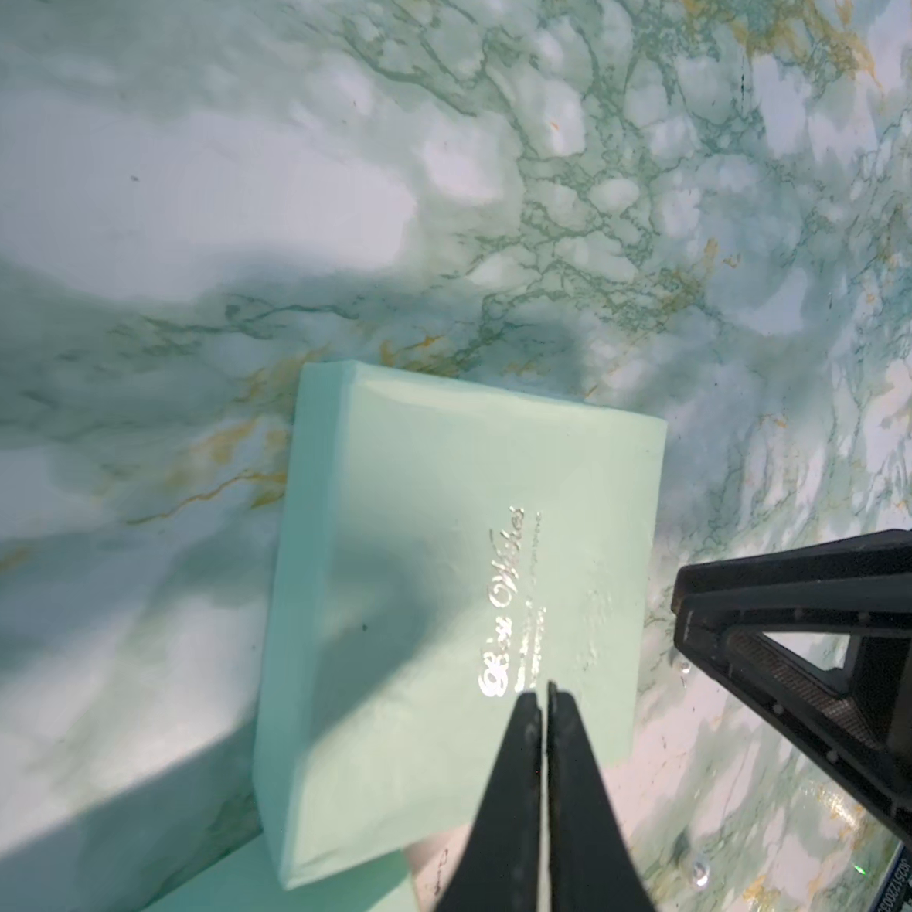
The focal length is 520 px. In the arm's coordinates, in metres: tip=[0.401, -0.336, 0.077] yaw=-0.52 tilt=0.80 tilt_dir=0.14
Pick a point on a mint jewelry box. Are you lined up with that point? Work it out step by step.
Mint jewelry box: pixel (467, 533)
Where the gripper would land, going straight down: (458, 679)
Gap right in the picture ≈ 0.001 m
Gap up in the picture ≈ 0.030 m
Picture right, in the arm's axes = (cos(yaw), sin(yaw)) = (cos(-0.52), sin(-0.52)) = (0.868, -0.497)
Picture up, in the arm's axes = (-sin(yaw), cos(yaw)) = (0.497, 0.868)
Move = gap right · picture right + gap up · picture up = 0.001 · (0.868, -0.497) + 0.030 · (0.497, 0.868) = (0.016, 0.026) m
New position = tip + move = (0.401, -0.336) + (0.016, 0.026) = (0.417, -0.310) m
Length of the move = √(0.016² + 0.026²) = 0.031 m
Lined up (within 0.02 m)? 0.031 ≥ 0.02, so no
